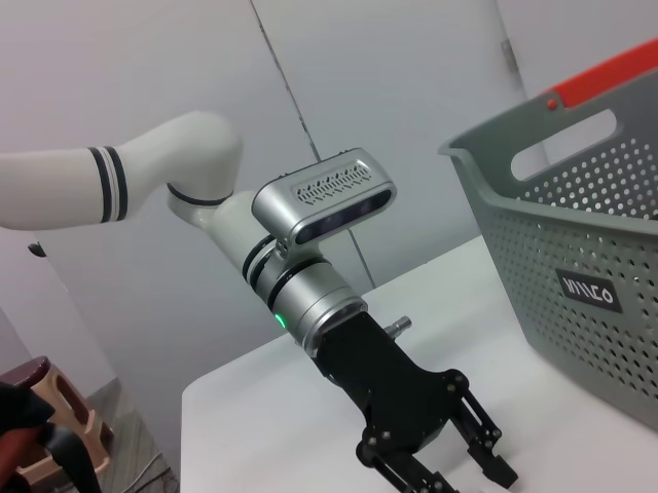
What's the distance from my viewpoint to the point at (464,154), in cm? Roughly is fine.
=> Roughly 47 centimetres.
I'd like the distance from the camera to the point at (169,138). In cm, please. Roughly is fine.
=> Roughly 51 centimetres.
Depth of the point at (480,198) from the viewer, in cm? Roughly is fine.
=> Roughly 46 centimetres.
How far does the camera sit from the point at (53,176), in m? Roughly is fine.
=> Roughly 0.47 metres.
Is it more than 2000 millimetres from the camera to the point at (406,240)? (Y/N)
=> N.
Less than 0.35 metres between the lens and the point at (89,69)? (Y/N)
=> N.
